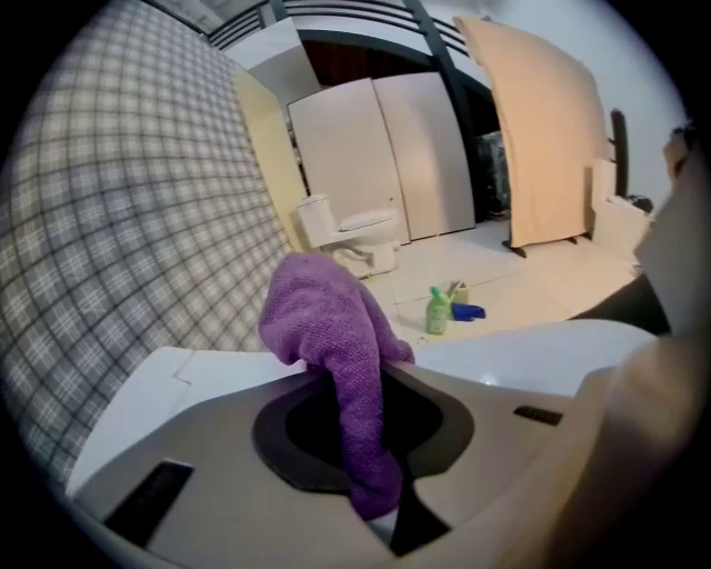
Query: Relative to pixel [311, 382], how far back does pixel [440, 260] sit? Report lengths in inches. Tell me briefly.
Result: Roughly 44.4 in.
Query: How much distance lies between the cloth at [332, 332] and pixel [497, 319], point to point? Report lengths in inches. Tell me briefly.
Result: Around 33.1 in.
Query: Estimate depth: pixel [497, 319]. Report lengths in inches. Tell me briefly.
Result: Looks like 24.2 in.
